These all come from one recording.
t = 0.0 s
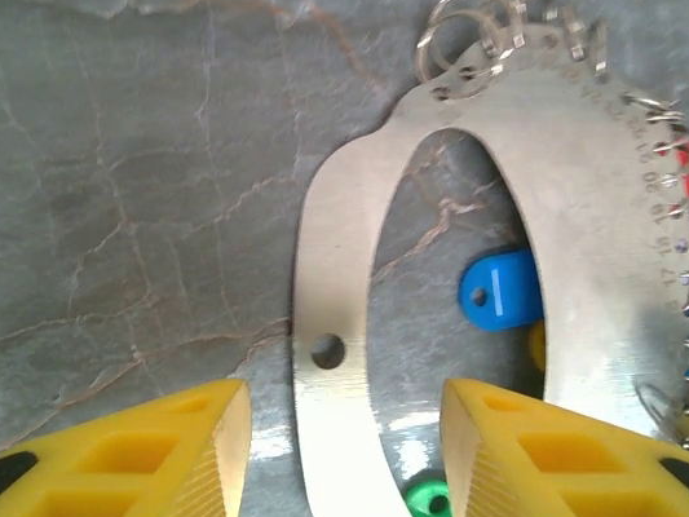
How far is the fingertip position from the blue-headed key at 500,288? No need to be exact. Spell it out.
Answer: seven centimetres
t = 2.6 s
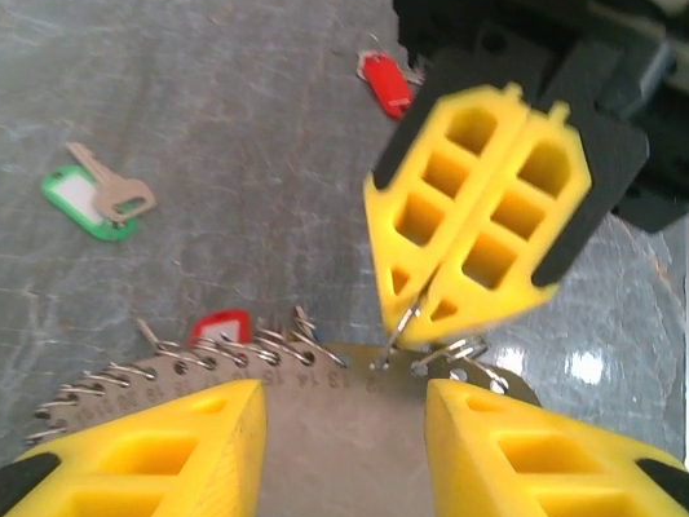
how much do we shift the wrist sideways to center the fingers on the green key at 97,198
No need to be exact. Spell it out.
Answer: left by eleven centimetres
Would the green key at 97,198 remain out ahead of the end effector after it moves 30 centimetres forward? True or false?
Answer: false
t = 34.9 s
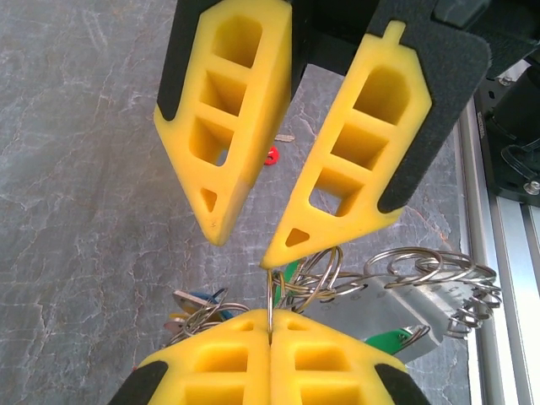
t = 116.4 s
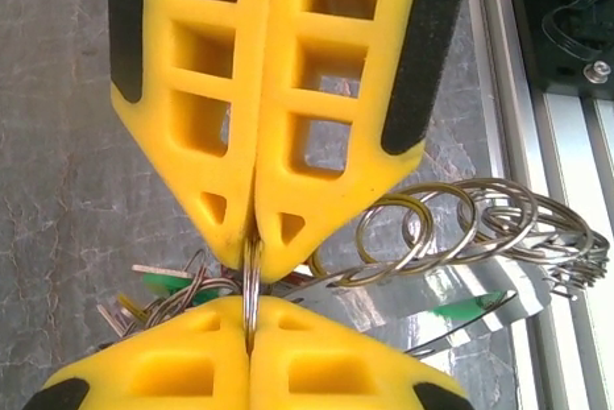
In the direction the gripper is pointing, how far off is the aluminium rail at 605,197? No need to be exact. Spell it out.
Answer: sixteen centimetres
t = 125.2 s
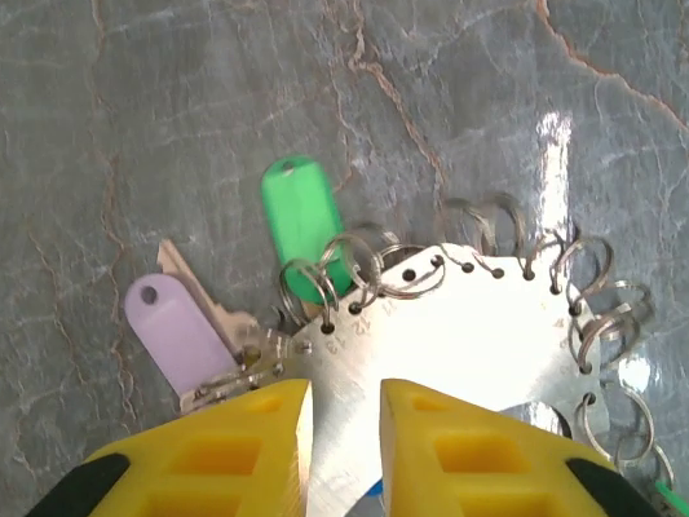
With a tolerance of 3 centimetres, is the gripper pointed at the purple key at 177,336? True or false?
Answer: false
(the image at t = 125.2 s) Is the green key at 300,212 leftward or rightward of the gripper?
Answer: left
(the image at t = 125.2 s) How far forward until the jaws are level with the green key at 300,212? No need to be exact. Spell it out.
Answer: eight centimetres
